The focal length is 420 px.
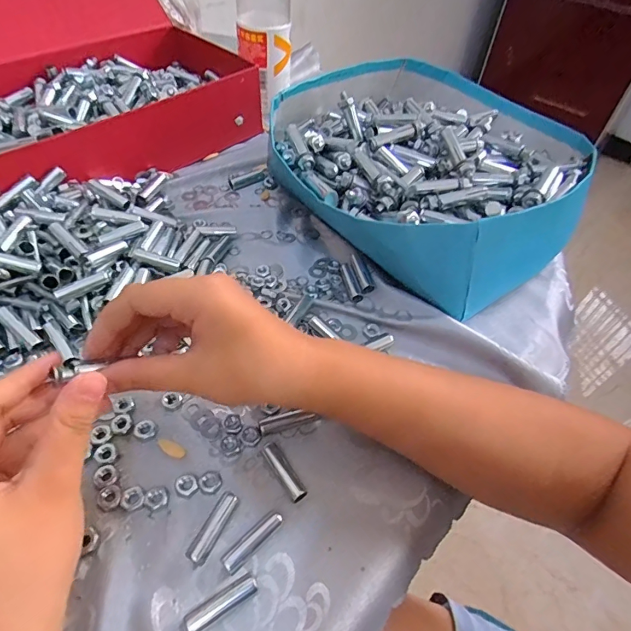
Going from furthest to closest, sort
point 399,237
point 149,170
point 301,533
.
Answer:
1. point 149,170
2. point 399,237
3. point 301,533

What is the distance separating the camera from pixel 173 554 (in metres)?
0.24

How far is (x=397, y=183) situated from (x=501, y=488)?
230mm

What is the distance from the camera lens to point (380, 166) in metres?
0.35

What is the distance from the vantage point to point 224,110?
488mm

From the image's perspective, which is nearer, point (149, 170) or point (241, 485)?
point (241, 485)

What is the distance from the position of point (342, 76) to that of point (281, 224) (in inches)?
6.97

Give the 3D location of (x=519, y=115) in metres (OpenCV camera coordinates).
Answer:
(0.220, -0.216, 0.458)

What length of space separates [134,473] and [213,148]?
376 mm

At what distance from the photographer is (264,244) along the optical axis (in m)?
0.41

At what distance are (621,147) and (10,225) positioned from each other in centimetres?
280.2

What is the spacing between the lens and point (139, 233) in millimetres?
379

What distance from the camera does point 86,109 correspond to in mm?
433

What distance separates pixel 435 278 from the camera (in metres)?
0.33

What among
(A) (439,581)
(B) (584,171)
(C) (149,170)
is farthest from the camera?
(A) (439,581)

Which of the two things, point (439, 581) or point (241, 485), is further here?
point (439, 581)

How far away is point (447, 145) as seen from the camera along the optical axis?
36.2 cm

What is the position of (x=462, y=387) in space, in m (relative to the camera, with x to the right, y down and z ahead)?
(0.091, 0.045, 0.262)

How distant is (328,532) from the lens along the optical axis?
0.839ft

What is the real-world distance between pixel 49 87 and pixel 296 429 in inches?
17.72

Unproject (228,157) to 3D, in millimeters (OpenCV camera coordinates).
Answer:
(-103, -187, 502)

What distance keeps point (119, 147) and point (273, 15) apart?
0.834 ft

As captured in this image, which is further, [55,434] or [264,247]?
[264,247]
